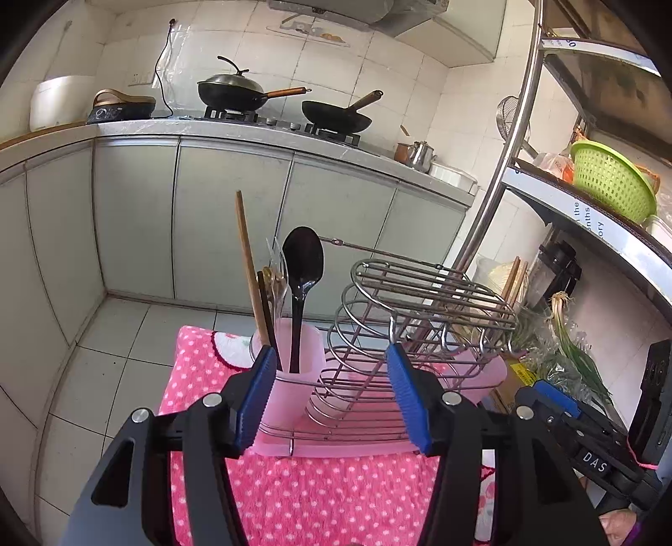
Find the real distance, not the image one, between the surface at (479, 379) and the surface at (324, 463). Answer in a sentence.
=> Measured point to point, the surface at (479, 379) and the surface at (324, 463) are 20.6 cm apart.
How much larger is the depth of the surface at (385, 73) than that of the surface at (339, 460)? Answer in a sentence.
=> Along the depth axis, the surface at (385, 73) lies beyond the surface at (339, 460) by 79.2 cm.
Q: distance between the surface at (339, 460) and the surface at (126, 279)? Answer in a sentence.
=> The surface at (339, 460) and the surface at (126, 279) are 110.4 cm apart.
